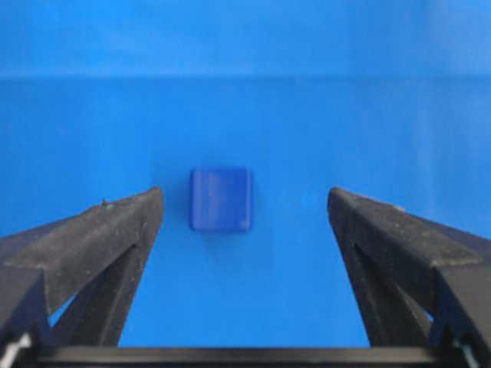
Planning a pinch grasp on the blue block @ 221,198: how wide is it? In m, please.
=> My estimate is 0.038 m.
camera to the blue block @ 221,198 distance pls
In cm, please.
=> It's about 29.5 cm away.
